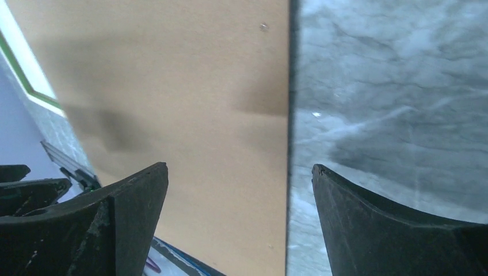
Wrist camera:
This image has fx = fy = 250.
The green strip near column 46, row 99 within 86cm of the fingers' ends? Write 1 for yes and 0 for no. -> 1
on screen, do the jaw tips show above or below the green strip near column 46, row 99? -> below
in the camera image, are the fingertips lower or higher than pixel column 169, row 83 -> lower
